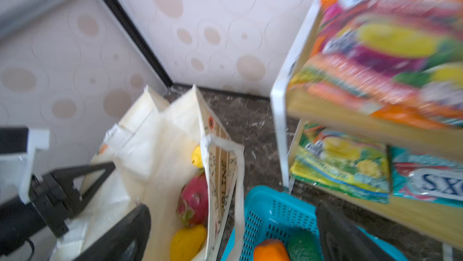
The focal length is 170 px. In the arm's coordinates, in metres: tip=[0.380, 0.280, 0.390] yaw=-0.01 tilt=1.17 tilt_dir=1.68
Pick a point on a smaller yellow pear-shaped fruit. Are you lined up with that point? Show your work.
Smaller yellow pear-shaped fruit: at (196, 161)
Spot straight below the gripper: (272, 247)
Error right in the image ~ -0.174 m
Error up in the image ~ 0.180 m
Image right, in the arm's axes = (cos(yaw), sin(yaw)) = (cos(-0.01), sin(-0.01)) = (1.000, -0.010)
Image up, in the arm's axes = (-sin(yaw), cos(yaw)) = (0.010, 1.000)
Move = error right * image right + error up * image up = -0.174 * (1.000, -0.010) + 0.180 * (0.010, 1.000) = (-0.172, 0.182) m
Target = tip + move = (0.380, 0.280) + (-0.172, 0.182) = (0.208, 0.462) m
Distance to move = sqrt((-0.172)**2 + 0.182**2) = 0.250 m
Lined up (within 0.02 m)? 0.250 >= 0.02, so no
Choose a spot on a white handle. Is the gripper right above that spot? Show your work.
White handle: at (239, 223)
Spot straight below the gripper: (272, 247)
Error right in the image ~ -0.041 m
Error up in the image ~ 0.026 m
Image right, in the arm's axes = (cos(yaw), sin(yaw)) = (cos(-0.01), sin(-0.01)) = (1.000, -0.010)
Image up, in the arm's axes = (-sin(yaw), cos(yaw)) = (0.010, 1.000)
Move = error right * image right + error up * image up = -0.041 * (1.000, -0.010) + 0.026 * (0.010, 1.000) = (-0.041, 0.026) m
Target = tip + move = (0.380, 0.280) + (-0.041, 0.026) = (0.339, 0.306) m
Distance to move = sqrt((-0.041)**2 + 0.026**2) = 0.049 m
Lined up (within 0.02 m)? 0.049 >= 0.02, so no
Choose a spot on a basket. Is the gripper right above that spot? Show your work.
Basket: at (276, 214)
Spot straight below the gripper: (272, 247)
Error right in the image ~ 0.015 m
Error up in the image ~ 0.059 m
Image right, in the arm's axes = (cos(yaw), sin(yaw)) = (cos(-0.01), sin(-0.01)) = (1.000, -0.010)
Image up, in the arm's axes = (-sin(yaw), cos(yaw)) = (0.010, 1.000)
Move = error right * image right + error up * image up = 0.015 * (1.000, -0.010) + 0.059 * (0.010, 1.000) = (0.016, 0.059) m
Target = tip + move = (0.380, 0.280) + (0.016, 0.059) = (0.396, 0.339) m
Distance to move = sqrt(0.016**2 + 0.059**2) = 0.061 m
Lined up (within 0.02 m)? 0.061 >= 0.02, so no
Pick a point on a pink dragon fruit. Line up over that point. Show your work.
Pink dragon fruit: at (191, 210)
Spot straight below the gripper: (272, 247)
Error right in the image ~ -0.165 m
Error up in the image ~ 0.064 m
Image right, in the arm's axes = (cos(yaw), sin(yaw)) = (cos(-0.01), sin(-0.01)) = (1.000, -0.010)
Image up, in the arm's axes = (-sin(yaw), cos(yaw)) = (0.010, 1.000)
Move = error right * image right + error up * image up = -0.165 * (1.000, -0.010) + 0.064 * (0.010, 1.000) = (-0.164, 0.066) m
Target = tip + move = (0.380, 0.280) + (-0.164, 0.066) = (0.216, 0.346) m
Distance to move = sqrt((-0.164)**2 + 0.066**2) = 0.177 m
Lined up before the move (within 0.02 m)? 0.177 >= 0.02, so no
